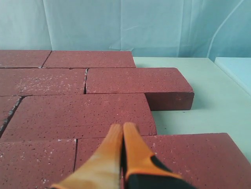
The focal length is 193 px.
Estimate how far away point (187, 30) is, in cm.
69.1
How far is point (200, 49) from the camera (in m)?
0.732
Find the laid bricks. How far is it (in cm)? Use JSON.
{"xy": [78, 112], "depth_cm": 34.4}
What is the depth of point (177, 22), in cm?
67.5
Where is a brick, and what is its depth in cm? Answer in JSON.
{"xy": [137, 80], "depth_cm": 44.9}
